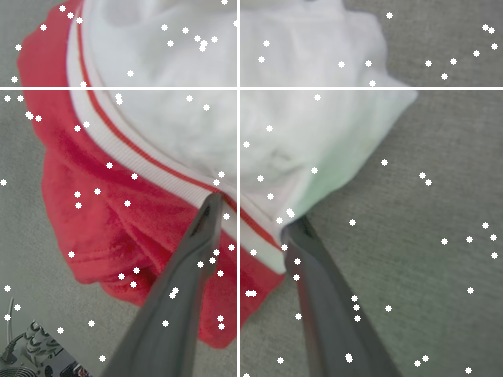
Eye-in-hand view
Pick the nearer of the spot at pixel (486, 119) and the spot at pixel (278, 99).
spot at pixel (278, 99)
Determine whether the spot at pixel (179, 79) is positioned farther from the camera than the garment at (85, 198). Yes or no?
no
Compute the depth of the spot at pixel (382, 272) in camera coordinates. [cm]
11.9
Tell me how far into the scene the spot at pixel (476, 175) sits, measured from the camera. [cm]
11.1
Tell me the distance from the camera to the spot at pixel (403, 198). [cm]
11.9
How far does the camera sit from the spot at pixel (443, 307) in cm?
11.0
